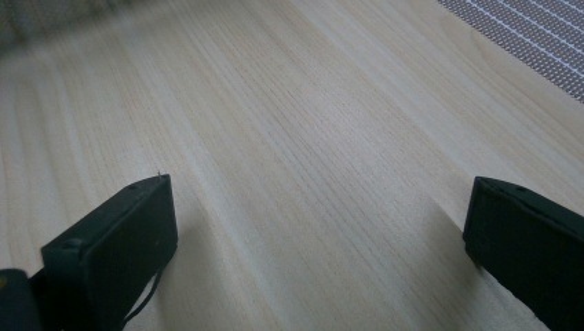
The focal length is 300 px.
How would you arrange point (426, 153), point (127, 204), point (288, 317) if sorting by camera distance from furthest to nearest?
point (426, 153) → point (288, 317) → point (127, 204)

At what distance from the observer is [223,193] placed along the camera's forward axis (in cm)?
10.5

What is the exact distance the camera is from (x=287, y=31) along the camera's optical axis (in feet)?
0.463

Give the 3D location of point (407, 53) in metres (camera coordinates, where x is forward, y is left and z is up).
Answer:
(0.133, -0.052, 0.050)

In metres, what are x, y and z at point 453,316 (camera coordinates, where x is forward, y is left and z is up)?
(0.087, -0.047, -0.044)

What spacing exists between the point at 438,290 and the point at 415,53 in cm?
9.9

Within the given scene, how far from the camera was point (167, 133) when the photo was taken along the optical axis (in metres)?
0.117

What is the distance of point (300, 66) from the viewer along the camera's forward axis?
0.429 ft

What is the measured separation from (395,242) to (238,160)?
0.201 ft

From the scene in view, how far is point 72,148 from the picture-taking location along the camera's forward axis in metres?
0.115

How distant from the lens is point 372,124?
0.117 meters

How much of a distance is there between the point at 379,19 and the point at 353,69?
0.035 meters

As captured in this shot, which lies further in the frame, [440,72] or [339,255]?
[440,72]

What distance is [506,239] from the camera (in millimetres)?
66

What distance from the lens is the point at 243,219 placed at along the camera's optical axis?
3.97 inches

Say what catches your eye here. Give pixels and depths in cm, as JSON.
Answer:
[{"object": "placemat", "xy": [529, 35], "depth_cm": 13.7}]

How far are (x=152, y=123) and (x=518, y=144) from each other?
0.141m

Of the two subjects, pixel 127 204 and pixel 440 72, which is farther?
pixel 440 72
